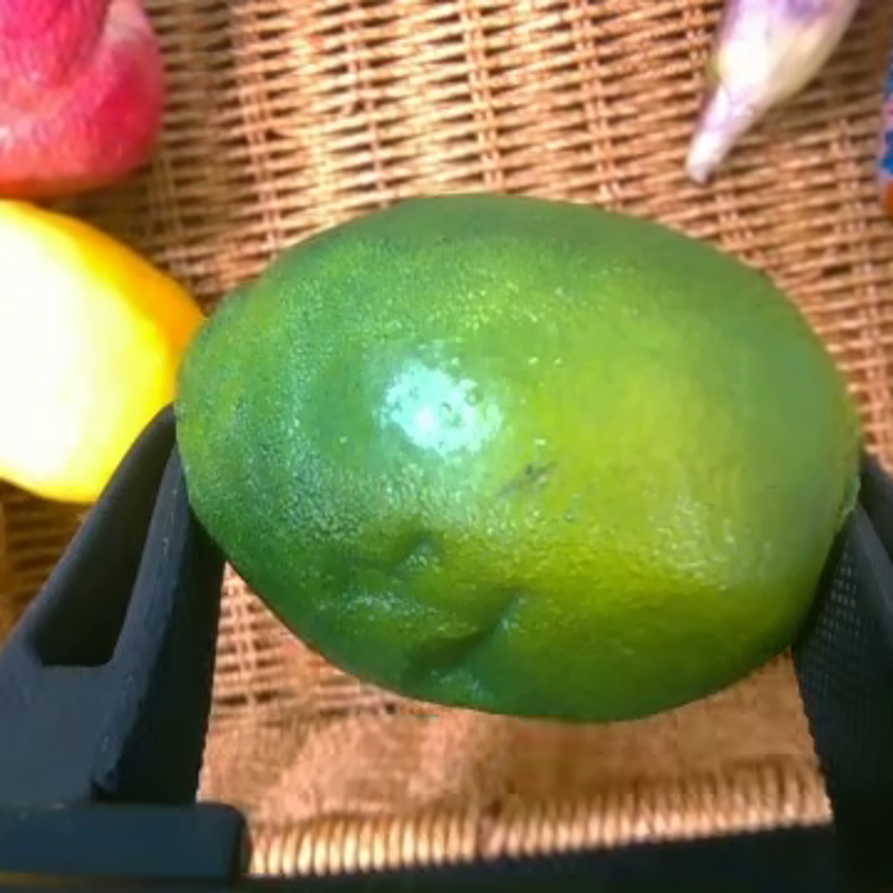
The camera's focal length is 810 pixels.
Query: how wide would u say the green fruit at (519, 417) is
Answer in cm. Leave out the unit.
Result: 7.9
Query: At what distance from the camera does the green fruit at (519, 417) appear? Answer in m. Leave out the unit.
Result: 0.078
